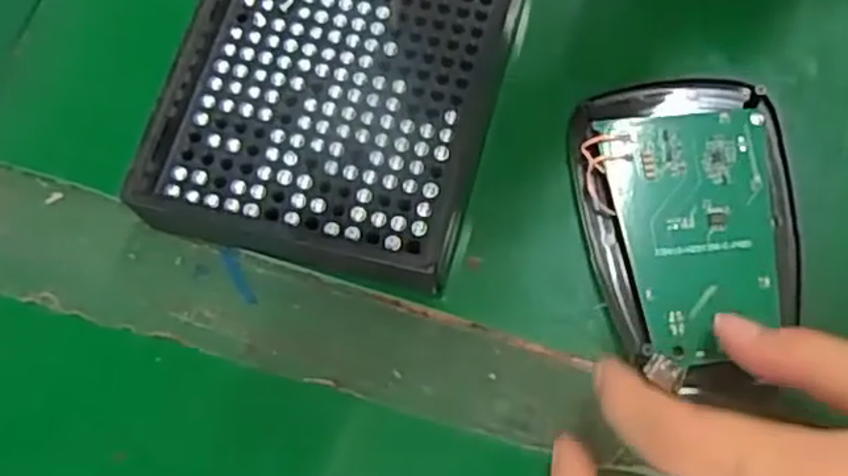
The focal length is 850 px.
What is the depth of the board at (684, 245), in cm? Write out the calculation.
Edges: (669, 81), (722, 405)
Real size ≈ 9.7 cm
Size in pixels = sqrt((722 - 669)^2 + (405 - 81)^2) = 328 px
Distance from the camera = focal length * real size / size in pixels = 850 * 9.7 / 328 = 25.1 cm
